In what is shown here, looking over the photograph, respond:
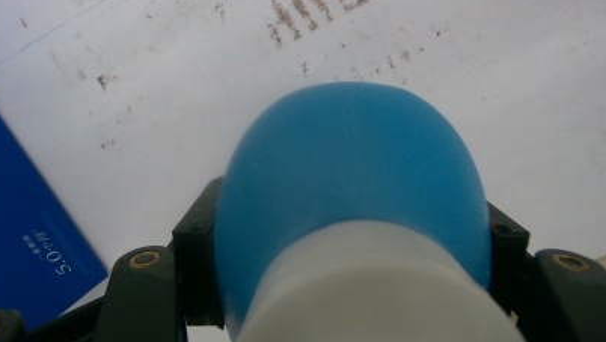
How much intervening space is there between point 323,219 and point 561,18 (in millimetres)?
226

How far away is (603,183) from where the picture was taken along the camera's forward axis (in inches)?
8.78

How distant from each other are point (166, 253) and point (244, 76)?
0.155 metres

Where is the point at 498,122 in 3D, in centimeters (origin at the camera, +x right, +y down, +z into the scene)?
(12.8, -3.2, 21.5)

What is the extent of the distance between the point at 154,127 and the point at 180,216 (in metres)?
0.063

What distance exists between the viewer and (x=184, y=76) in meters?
0.208

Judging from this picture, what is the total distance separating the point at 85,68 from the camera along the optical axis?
0.681 ft

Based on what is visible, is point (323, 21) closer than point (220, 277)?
No

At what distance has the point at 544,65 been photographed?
0.207 metres

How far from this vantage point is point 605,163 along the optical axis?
0.220m

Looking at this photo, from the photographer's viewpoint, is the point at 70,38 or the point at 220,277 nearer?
the point at 220,277

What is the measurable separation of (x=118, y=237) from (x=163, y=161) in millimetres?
66

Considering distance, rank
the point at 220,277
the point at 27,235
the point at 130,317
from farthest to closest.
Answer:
the point at 27,235, the point at 220,277, the point at 130,317

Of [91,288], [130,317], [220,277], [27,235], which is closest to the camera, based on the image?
[130,317]

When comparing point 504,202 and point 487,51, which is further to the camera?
point 504,202

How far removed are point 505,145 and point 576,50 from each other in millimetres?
69

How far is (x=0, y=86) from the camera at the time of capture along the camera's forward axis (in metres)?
0.210

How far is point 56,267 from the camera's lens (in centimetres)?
20.1

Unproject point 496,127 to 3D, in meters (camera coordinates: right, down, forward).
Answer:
(0.127, -0.029, 0.215)

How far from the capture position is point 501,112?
0.213 metres

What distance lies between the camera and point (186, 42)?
20.4 cm

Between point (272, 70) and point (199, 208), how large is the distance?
5.40 inches

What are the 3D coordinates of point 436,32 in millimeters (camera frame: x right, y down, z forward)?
(82, -86, 203)
